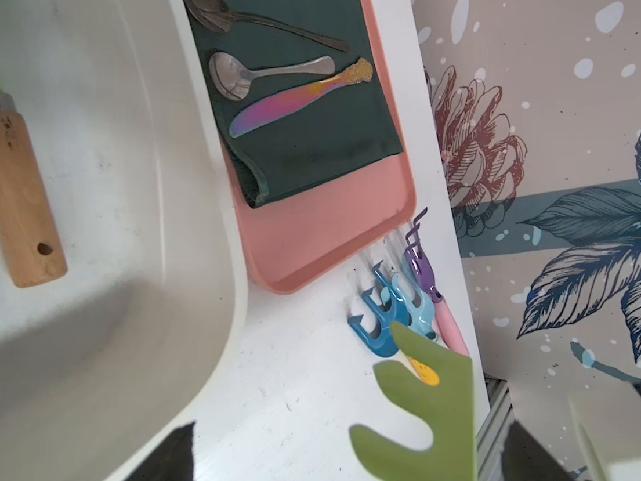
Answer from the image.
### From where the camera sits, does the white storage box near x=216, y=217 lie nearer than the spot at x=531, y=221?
Yes.

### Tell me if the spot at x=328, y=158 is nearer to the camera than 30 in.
Yes.

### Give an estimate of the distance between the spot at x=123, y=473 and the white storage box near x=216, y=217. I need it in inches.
Straight line: 4.4 in.

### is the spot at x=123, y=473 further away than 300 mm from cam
No.

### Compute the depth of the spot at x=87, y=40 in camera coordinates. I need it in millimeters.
I'd say 236 mm.

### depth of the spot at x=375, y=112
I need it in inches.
About 17.5 in from the camera.

